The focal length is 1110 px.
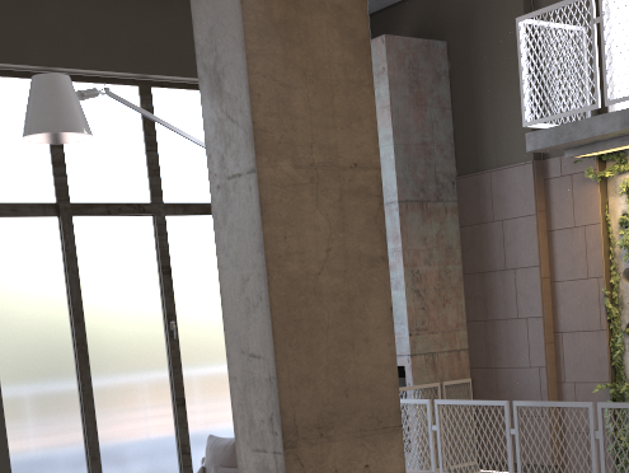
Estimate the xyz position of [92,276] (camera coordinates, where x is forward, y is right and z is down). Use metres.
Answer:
(11.30, -2.16, 0.41)

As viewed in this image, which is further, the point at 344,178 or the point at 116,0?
the point at 116,0

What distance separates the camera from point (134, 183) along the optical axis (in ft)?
38.3

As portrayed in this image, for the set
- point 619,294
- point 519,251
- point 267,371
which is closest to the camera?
point 267,371

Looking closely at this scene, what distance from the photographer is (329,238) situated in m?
4.02

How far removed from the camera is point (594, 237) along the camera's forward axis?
1058cm

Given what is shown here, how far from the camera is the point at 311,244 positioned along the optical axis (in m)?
3.97

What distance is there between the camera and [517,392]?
11.3m

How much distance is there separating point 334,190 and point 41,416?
7.53 meters

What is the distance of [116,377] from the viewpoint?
11291 mm

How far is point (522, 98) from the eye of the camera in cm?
1014

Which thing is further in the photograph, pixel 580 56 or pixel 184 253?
pixel 184 253

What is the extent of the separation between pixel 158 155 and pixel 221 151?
7853 mm

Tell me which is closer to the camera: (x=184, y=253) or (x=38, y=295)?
(x=38, y=295)

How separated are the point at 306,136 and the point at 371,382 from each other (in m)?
0.89

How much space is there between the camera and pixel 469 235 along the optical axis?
11880mm

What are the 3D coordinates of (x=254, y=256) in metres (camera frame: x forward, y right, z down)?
(3.92, -0.20, 0.07)

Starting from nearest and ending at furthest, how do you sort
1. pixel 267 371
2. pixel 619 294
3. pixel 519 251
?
pixel 267 371
pixel 619 294
pixel 519 251

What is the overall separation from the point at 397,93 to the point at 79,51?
3074 millimetres

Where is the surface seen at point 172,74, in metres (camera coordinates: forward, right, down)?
(11.82, -1.39, -1.56)

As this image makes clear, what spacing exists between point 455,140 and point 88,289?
4078mm

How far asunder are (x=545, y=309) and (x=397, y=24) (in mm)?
3771

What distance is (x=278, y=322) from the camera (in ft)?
12.7
